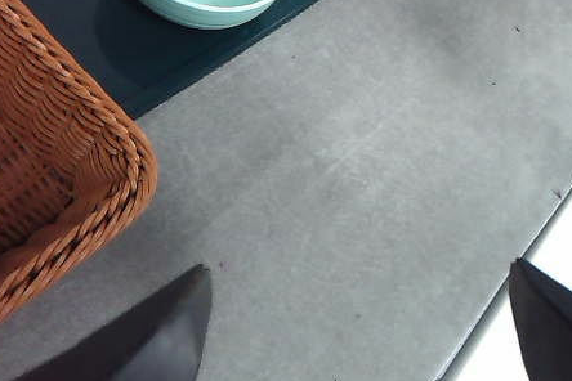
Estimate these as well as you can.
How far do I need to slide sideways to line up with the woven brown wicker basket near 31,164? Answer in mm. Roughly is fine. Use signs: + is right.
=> -184
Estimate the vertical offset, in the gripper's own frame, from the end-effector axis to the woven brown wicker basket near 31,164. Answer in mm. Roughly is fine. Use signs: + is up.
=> -56
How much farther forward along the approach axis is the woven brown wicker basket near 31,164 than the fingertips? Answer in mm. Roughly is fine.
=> 194
